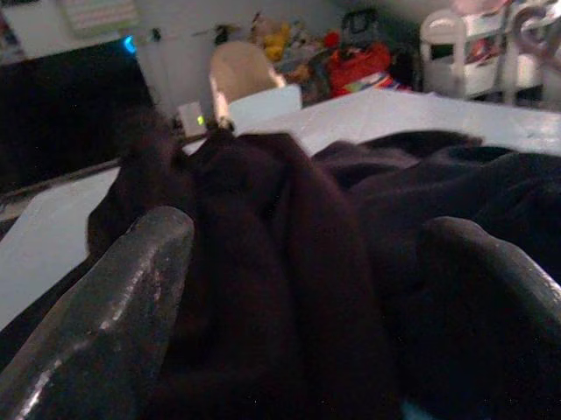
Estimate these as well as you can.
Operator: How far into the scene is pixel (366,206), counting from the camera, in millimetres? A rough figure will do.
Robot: ~203 mm
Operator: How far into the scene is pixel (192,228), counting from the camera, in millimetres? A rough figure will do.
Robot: ~93 mm
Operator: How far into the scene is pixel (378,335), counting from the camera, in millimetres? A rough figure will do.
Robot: ~129 mm
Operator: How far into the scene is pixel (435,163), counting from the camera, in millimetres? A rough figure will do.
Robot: ~219 mm
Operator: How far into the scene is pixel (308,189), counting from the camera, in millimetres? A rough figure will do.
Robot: ~183 mm
